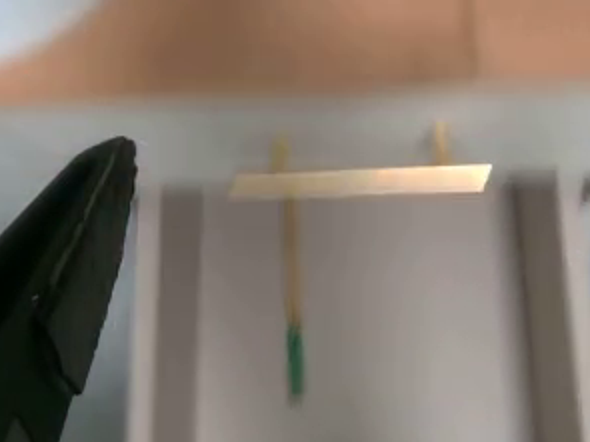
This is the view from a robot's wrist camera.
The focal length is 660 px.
* **the wooden chopstick at column 293, row 299 distance to camera:** 65.8 cm.
* **sensor-to-open drawer at column 361, row 399 distance:** 64.2 cm.
* **camera depth of point column 417, row 169:** 38.3 cm.
* **closer to camera (point column 437, row 147 vs point column 499, row 355):** Point column 437, row 147.
* **farther target (point column 447, row 169, point column 289, row 373):** Point column 289, row 373.
* **depth reading for point column 255, row 251:** 66.8 cm.
* **measured depth of point column 315, row 367:** 65.0 cm.
* **3D distance between point column 437, row 147 and point column 499, row 355:** 31.3 cm.
